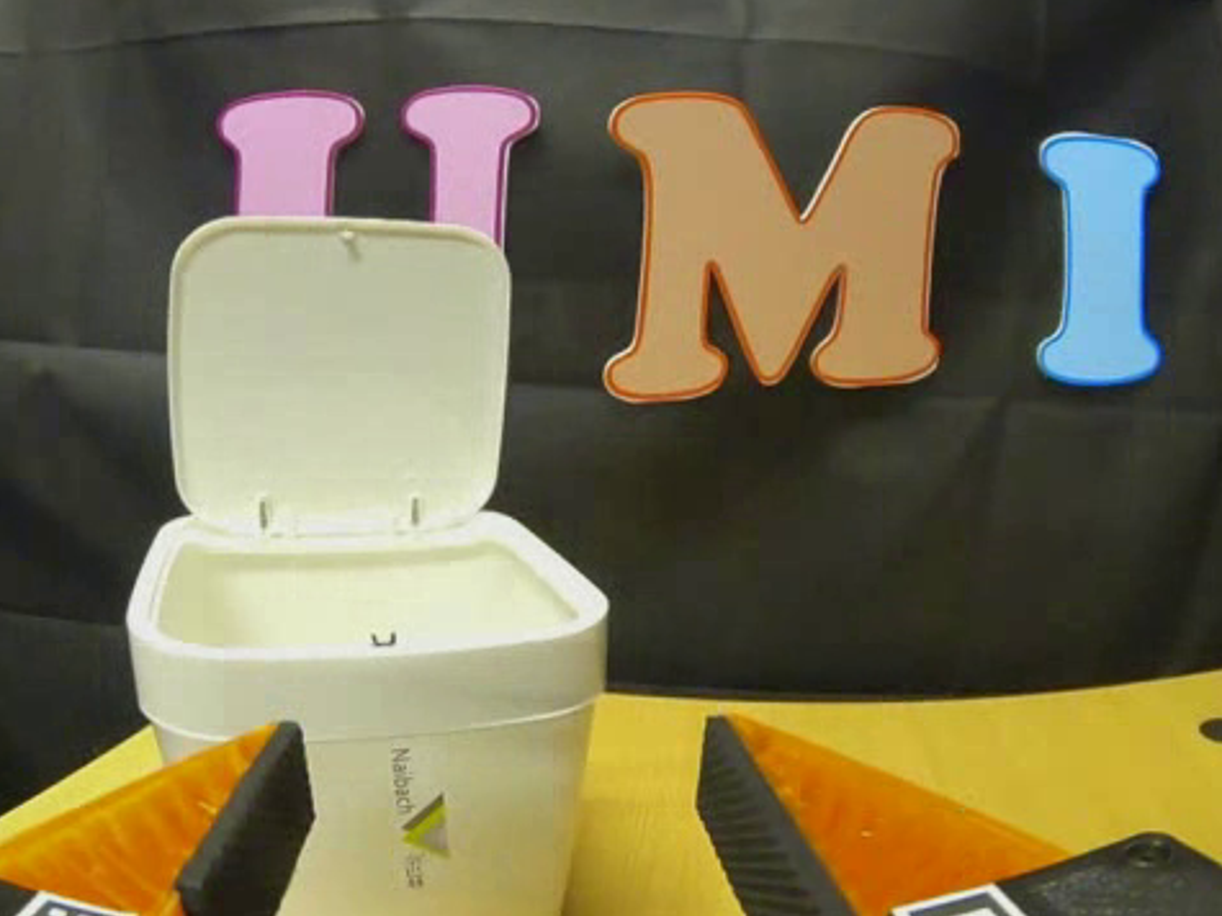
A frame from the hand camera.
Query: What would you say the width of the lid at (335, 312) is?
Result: Roughly 18.8 cm.
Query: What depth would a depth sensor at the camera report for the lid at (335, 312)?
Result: Depth: 43.1 cm.
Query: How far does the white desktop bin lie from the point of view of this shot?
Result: It's about 44.9 cm away.
